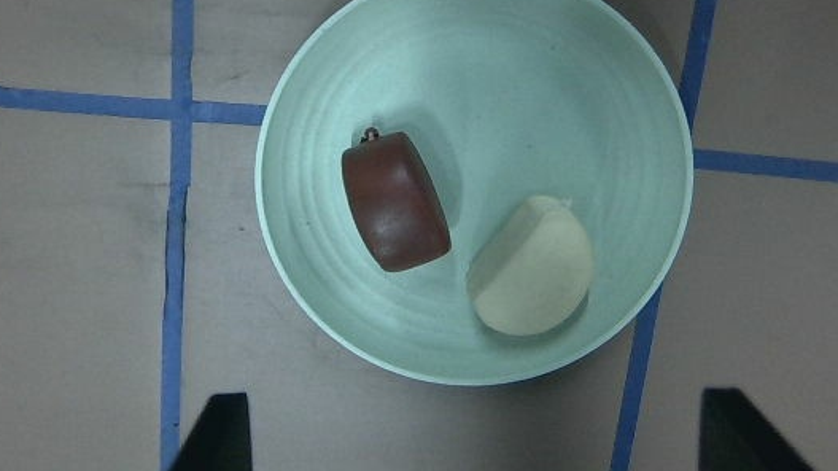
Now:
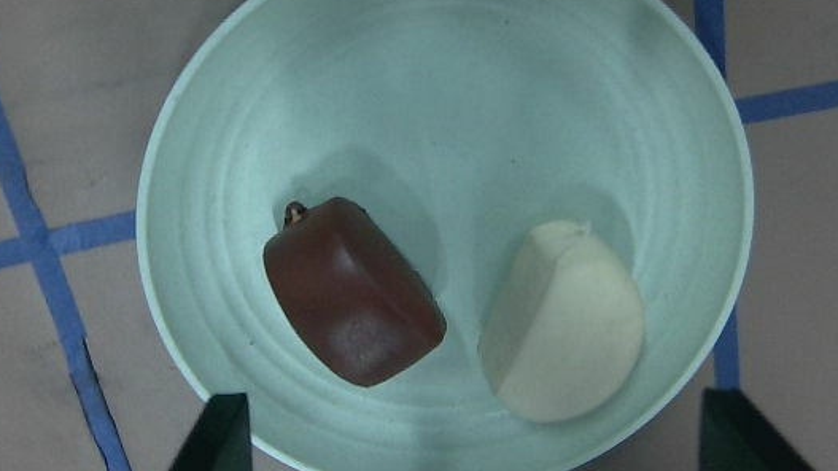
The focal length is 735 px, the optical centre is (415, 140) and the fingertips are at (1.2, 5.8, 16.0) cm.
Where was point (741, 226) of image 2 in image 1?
[674, 235]
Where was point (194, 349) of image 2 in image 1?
[271, 211]
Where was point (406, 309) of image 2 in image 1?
[432, 218]
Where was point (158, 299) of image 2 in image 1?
[261, 167]
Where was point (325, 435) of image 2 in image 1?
[338, 307]
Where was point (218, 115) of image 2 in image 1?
[340, 53]
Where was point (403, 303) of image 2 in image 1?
[431, 213]
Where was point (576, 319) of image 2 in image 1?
[546, 259]
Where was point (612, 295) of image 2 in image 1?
[575, 249]
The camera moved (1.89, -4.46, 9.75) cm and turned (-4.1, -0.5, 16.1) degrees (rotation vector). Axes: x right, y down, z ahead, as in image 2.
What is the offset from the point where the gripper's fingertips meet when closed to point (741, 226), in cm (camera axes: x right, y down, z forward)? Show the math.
Same point in image 1: (674, 235)
Lens distortion: small
Without the rotation = (674, 235) rotated by (4.1, 0.5, -16.1) degrees = (689, 107)
Shift in y = 107 - 226 = -119 px
Pixels from centre = 107 - 140 = -33 px
Depth = (focal length · move down - pixels from centre · move ahead) / shift = (735 · (-4.46) - (-33) · 9.75) / (-119) = (-3278.1 - (-321.75)) / (-119) = -2956.35 / (-119) = 24.8 cm
Right of the camera = (x - centre x) · depth / focal length = (741 - 415) · 24.8 / 735 = 11.0 cm
Down from the camera = (y - centre y) · depth / focal length = (226 - 140) · 24.8 / 735 = 2.9 cm
From the fingertips = (right, down, depth) - fingertips = (11.0, 2.9, 24.8) - (1.2, 5.8, 16.0) = (9.8, -2.9, 8.8) cm
Is that point where the fingertips would close? no
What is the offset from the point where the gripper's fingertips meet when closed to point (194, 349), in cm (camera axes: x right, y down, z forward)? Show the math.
Same point in image 1: (271, 211)
Lens distortion: small
Without the rotation = (271, 211) rotated by (4.1, 0.5, -16.1) degrees = (296, 195)
Shift in y = 195 - 349 = -154 px
Pixels from centre = 195 - 140 = 55 px
Depth = (focal length · move down - pixels from centre · move ahead) / shift = (735 · (-4.46) - 55 · 9.75) / (-154) = (-3278.1 - 536.25) / (-154) = -3814.35 / (-154) = 24.8 cm
Right of the camera = (x - centre x) · depth / focal length = (194 - 415) · 24.8 / 735 = -7.5 cm
Down from the camera = (y - centre y) · depth / focal length = (349 - 140) · 24.8 / 735 = 7.1 cm
From the fingertips = (right, down, depth) - fingertips = (-7.5, 7.1, 24.8) - (1.2, 5.8, 16.0) = (-8.7, 1.3, 8.8) cm
Is that point where the fingertips would close? no
